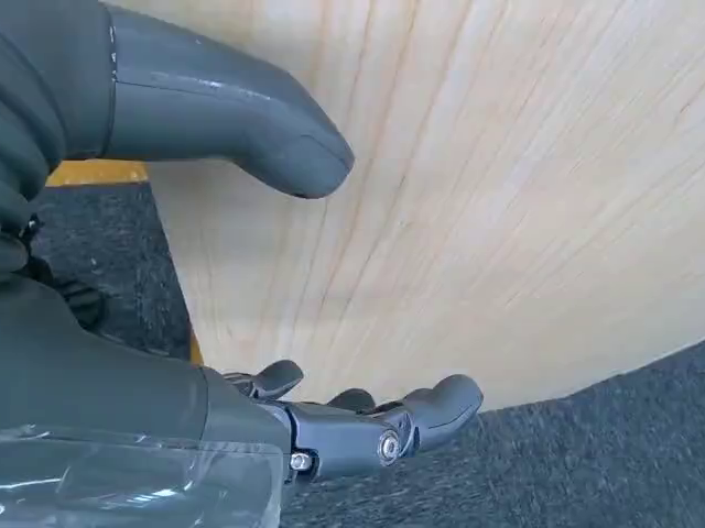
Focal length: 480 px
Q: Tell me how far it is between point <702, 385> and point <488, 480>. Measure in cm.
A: 59.8 cm.
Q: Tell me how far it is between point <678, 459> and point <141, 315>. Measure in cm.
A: 106.1 cm.
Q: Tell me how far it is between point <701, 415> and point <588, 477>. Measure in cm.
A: 35.0 cm.
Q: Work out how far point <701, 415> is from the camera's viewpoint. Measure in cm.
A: 101.6 cm.
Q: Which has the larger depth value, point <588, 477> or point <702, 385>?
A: Point <702, 385>.
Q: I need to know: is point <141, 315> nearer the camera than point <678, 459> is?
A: Yes.
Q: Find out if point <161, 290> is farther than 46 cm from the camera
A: Yes.
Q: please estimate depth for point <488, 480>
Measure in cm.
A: 82.6 cm.
